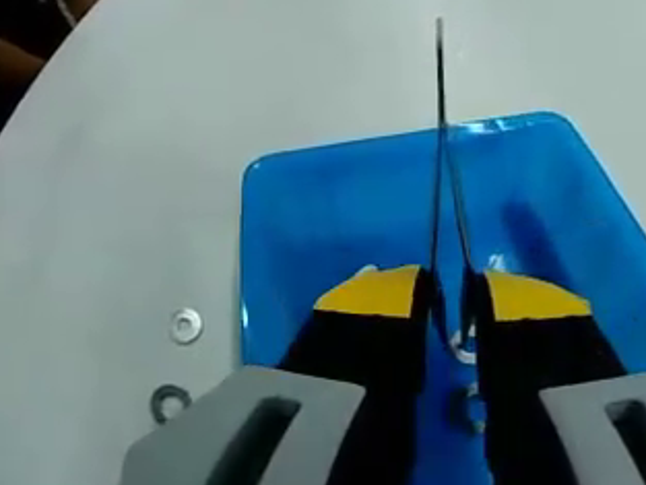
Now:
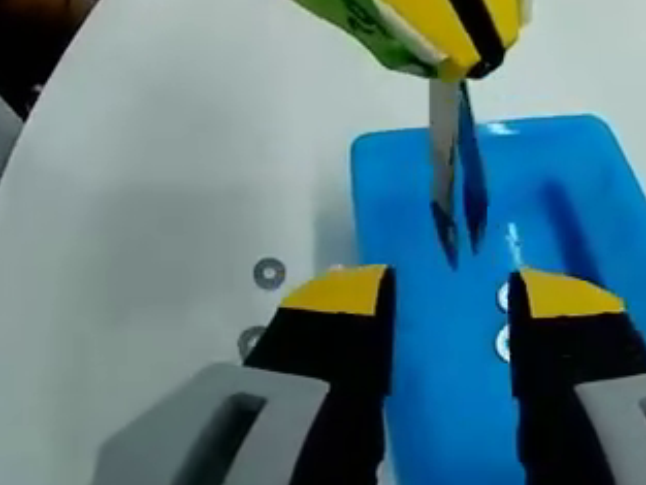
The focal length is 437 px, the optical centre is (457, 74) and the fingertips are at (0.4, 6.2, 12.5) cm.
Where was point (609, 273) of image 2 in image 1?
[577, 273]
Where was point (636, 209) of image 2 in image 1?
[610, 207]
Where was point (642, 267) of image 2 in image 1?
[620, 265]
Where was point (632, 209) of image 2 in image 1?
[605, 205]
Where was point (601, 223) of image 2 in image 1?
[572, 227]
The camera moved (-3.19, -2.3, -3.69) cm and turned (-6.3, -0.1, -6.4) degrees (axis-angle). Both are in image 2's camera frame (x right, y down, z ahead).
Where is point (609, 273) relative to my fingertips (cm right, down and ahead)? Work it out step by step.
Same point in image 1: (577, 273)
Lens distortion: too large to triangulate
Depth by eye: about 18.6 cm
Right of the camera: about 7.4 cm
Down from the camera: about 9.6 cm
From the fingertips = (right, down, depth) - fingertips = (7.4, 9.6, 18.6) - (0.4, 6.2, 12.5) = (7.0, 3.4, 6.1) cm
Between the fingers? no
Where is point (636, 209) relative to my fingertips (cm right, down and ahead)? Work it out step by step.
Same point in image 1: (610, 207)
Lens distortion: too large to triangulate
Depth by eye: about 17.5 cm
Right of the camera: about 7.9 cm
Down from the camera: about 6.0 cm
From the fingertips = (right, down, depth) - fingertips = (7.9, 6.0, 17.5) - (0.4, 6.2, 12.5) = (7.5, -0.2, 5.0) cm
Between the fingers? no
